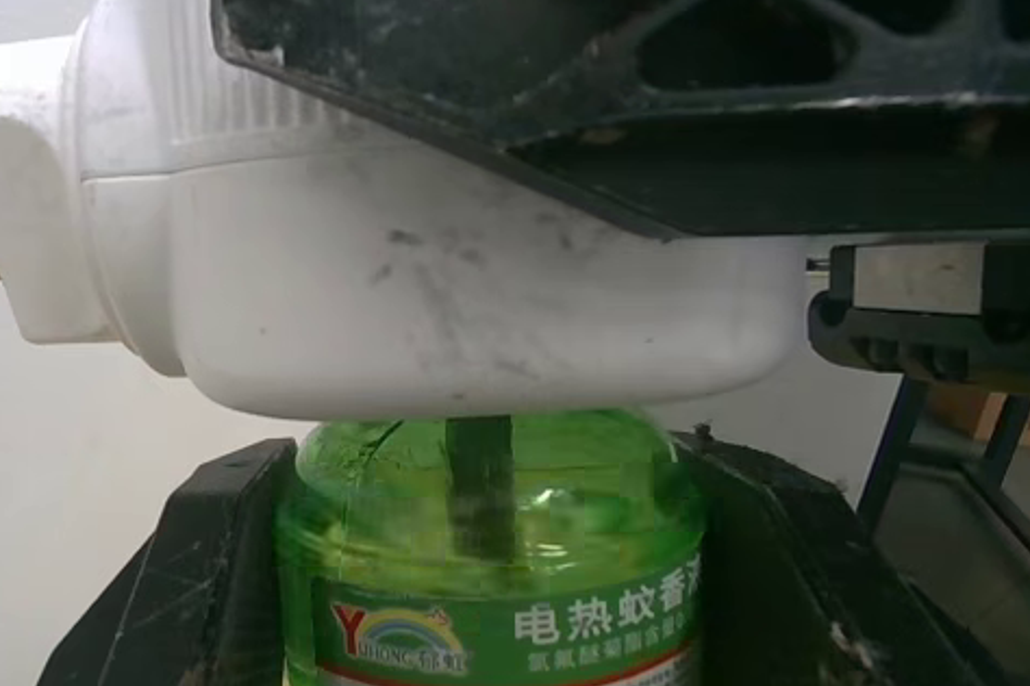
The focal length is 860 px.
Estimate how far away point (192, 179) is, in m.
0.06
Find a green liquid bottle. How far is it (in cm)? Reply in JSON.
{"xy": [490, 576], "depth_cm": 7.0}
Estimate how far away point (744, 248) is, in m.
0.07
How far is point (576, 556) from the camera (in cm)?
7.1
